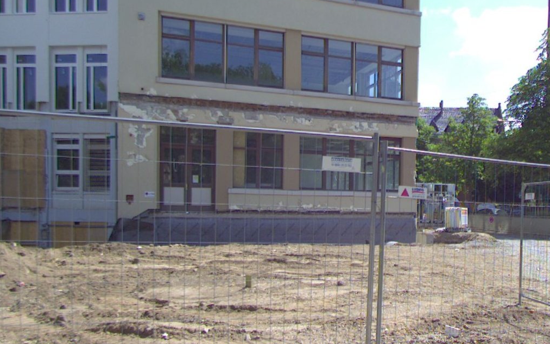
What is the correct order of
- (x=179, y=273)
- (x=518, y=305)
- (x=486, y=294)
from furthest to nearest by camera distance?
(x=179, y=273), (x=486, y=294), (x=518, y=305)

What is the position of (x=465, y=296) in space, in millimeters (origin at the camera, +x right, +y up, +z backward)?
(3214, -2015, -8638)

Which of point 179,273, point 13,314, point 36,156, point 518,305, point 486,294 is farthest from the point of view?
point 36,156

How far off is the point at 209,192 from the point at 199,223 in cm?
138

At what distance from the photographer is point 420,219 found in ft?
92.3

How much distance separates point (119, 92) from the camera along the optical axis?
22639mm

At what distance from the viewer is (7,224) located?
29949 mm

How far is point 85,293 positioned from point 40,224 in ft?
74.0

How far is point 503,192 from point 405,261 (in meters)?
62.5

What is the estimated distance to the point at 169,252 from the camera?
14.4m

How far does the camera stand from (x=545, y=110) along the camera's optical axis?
3323 centimetres

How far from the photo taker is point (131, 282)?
10.3 meters

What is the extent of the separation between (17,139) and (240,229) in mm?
13734

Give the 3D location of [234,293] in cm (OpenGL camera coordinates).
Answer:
(-63, -188, -875)

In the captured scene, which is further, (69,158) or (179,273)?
(69,158)

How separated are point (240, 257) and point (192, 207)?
958 cm

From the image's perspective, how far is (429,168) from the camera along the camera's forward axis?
42.2m

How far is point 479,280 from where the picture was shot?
10948 millimetres

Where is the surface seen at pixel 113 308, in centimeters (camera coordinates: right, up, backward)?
(-206, -172, -729)

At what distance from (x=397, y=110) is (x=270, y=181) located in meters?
6.79

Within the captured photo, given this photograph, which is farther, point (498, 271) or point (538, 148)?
point (538, 148)

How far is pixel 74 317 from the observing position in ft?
23.4

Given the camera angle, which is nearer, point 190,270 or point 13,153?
point 190,270
